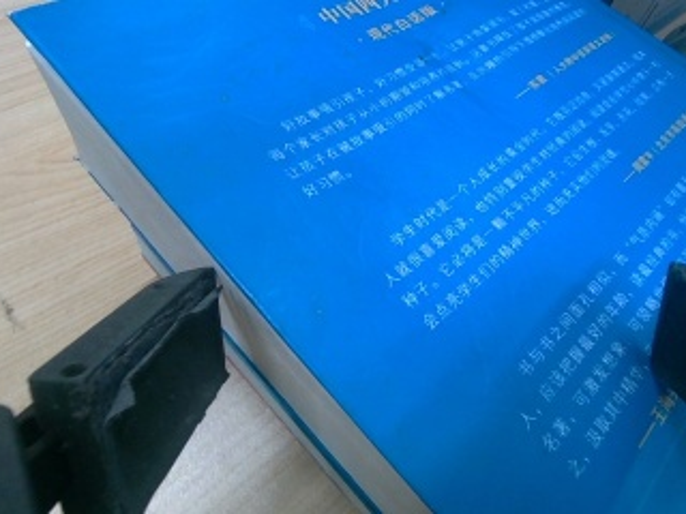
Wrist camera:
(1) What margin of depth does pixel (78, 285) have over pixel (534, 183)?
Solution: approximately 102 millimetres
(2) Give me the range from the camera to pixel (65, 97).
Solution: approximately 107 millimetres
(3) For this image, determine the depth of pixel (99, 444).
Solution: approximately 60 millimetres
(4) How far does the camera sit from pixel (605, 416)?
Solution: approximately 76 millimetres
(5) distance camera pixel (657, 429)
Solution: approximately 76 millimetres
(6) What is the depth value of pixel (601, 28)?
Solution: approximately 144 millimetres
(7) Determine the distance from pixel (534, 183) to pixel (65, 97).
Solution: approximately 104 millimetres
